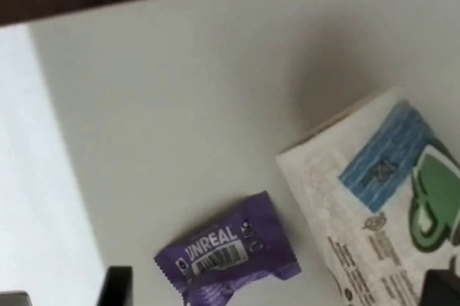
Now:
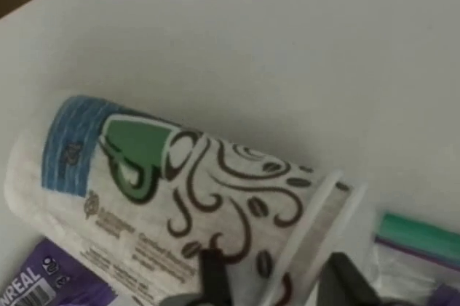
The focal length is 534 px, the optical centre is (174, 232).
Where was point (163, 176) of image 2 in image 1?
[450, 239]
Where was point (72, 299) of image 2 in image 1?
[269, 268]
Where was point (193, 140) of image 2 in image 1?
out of view
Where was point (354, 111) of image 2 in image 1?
out of view
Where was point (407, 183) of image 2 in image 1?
out of view
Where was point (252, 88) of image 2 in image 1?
out of view
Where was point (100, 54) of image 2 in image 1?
[361, 47]
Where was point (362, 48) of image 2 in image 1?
out of view
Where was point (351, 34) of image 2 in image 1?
out of view
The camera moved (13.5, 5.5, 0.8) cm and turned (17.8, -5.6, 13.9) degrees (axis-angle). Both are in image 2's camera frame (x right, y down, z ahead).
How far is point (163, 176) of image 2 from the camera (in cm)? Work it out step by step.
In image 1: (450, 239)
Lens distortion: small
Corrected for the turn = (450, 239) rotated by (-17.8, 5.6, -13.9) degrees = (545, 333)
Shift in x = 545 - 163 = 382 px
Pixels from centre = 545 - 174 = 371 px
Depth = (focal length * move right - pixels from centre * move ahead) / shift = (534 * 13.5 - 371 * 0.8) / 382 = (7209 - 296.8) / 382 = 6912.2 / 382 = 18.1 cm
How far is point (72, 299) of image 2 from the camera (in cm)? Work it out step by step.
In image 1: (269, 268)
Lens distortion: small
Corrected for the turn = (269, 268) rotated by (-17.8, 5.6, -13.9) degrees = (360, 412)
Shift in x = 360 - 72 = 288 px
Pixels from centre = 360 - 174 = 186 px
Depth = (focal length * move right - pixels from centre * move ahead) / shift = (534 * 13.5 - 186 * 0.8) / 288 = (7209 - 148.8) / 288 = 7060.2 / 288 = 24.5 cm
